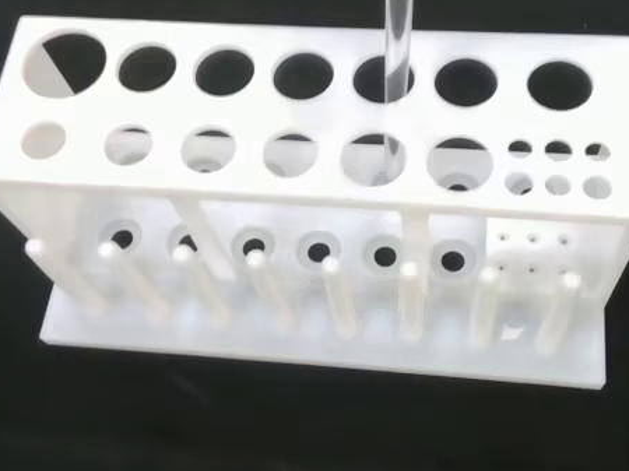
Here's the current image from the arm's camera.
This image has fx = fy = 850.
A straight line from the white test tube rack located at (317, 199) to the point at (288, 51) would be 61 mm long.
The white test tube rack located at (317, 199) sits 280 mm from the camera.
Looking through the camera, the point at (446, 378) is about 337 mm away.
